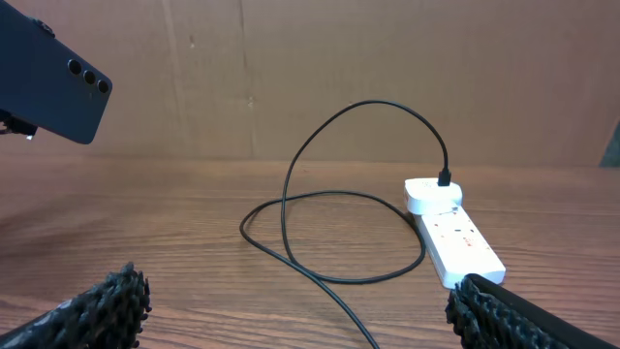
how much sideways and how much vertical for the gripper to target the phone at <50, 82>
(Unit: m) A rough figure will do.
0.22 to the left; 0.03 up
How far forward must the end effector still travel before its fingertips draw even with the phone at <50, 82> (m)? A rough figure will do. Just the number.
0.20
